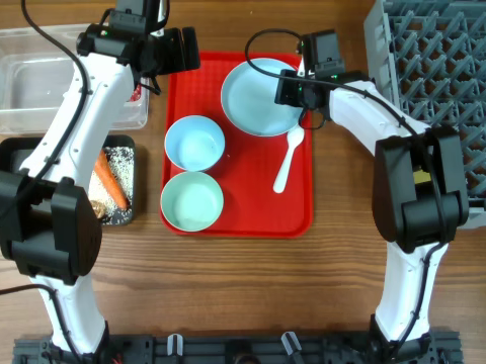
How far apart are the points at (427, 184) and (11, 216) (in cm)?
46.8
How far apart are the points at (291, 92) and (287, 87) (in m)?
0.013
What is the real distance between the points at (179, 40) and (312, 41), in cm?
22.0
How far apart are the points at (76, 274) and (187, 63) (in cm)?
40.2
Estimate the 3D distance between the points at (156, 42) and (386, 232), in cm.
42.0
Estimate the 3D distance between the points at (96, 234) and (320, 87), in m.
0.410
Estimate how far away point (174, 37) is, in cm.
73.0
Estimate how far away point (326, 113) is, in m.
0.729
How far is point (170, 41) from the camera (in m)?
0.733
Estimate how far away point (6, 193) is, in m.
0.456
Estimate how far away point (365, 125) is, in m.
0.616
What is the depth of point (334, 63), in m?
0.757
